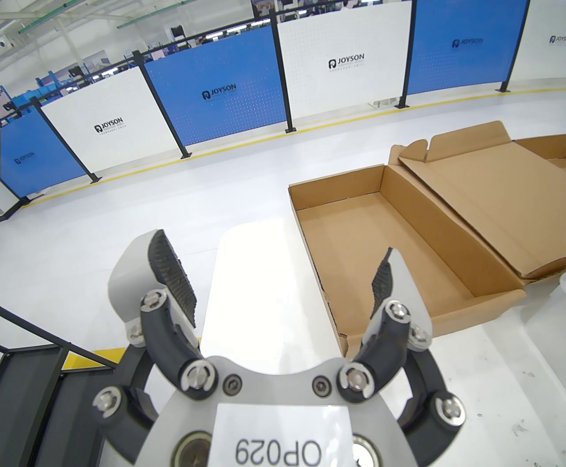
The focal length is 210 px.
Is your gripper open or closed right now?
Open
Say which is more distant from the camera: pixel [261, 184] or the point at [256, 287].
Pixel [261, 184]
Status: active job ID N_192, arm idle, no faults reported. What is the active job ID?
N_192
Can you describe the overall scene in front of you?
Your two-fingered gripper reaches over a white surface, with an open brown box to the right. Beyond it is a pale, shiny floor, bordered by a yellow line and a row of blue and white partition panels with JOYSON branding. It looks like an industrial or factory space.
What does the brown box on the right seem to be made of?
Cardboard
